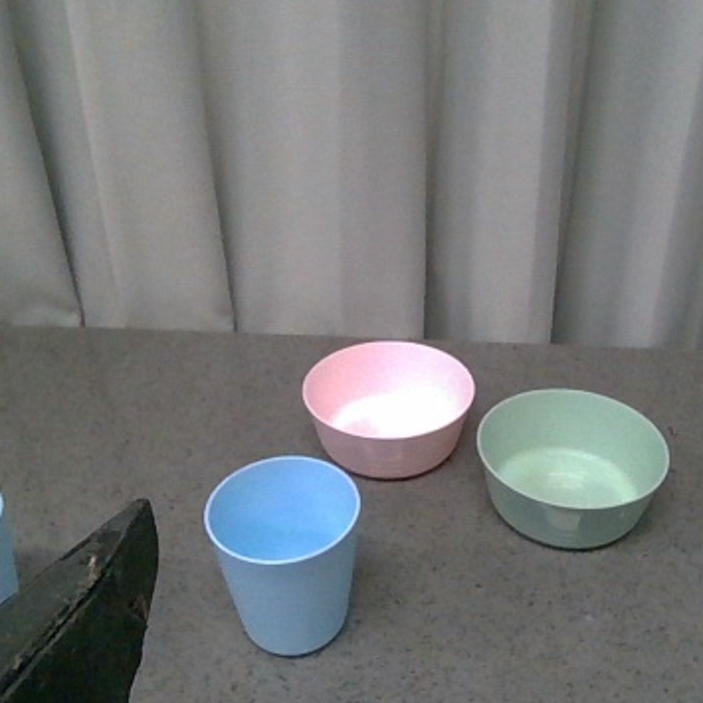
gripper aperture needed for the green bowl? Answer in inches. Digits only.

4.6

